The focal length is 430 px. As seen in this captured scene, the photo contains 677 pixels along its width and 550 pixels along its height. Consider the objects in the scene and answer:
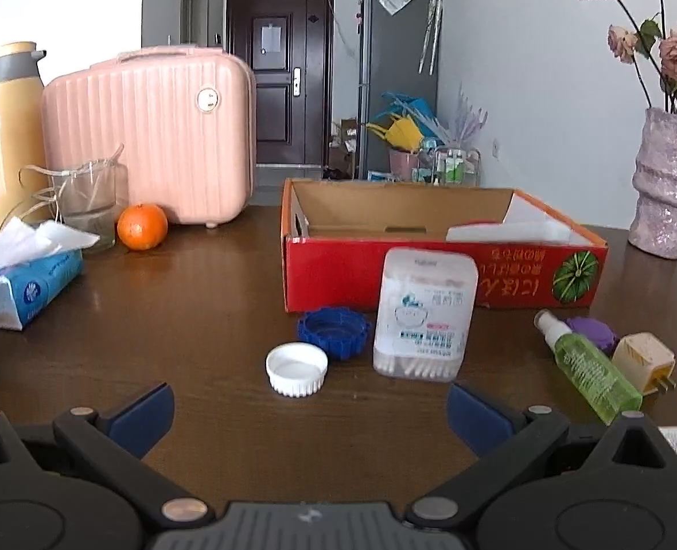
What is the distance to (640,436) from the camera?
0.075 meters

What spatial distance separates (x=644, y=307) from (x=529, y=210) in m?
0.207

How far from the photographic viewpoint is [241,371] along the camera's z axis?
0.301 m

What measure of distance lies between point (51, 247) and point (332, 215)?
0.358m

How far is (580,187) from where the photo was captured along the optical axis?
3.915 ft

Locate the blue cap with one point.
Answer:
(334, 331)

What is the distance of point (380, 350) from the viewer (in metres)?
0.300

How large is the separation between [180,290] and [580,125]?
1309 mm

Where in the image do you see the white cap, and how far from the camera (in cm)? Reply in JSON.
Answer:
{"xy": [297, 368], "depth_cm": 28.5}

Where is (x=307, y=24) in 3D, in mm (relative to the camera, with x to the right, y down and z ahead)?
(-307, -2764, 4166)

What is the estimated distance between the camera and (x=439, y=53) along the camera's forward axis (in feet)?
9.099

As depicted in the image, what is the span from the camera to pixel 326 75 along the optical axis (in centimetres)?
442.2

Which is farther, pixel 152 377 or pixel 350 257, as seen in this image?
pixel 350 257

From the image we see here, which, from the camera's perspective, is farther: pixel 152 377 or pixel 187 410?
pixel 152 377

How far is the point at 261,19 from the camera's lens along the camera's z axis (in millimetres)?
4118

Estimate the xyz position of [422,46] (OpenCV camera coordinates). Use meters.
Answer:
(0.630, -1.655, 2.764)

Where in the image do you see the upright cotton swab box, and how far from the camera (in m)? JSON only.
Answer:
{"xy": [424, 315], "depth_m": 0.280}

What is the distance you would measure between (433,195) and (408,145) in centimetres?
217.0

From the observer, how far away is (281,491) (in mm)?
207

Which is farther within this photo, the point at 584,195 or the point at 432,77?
the point at 432,77
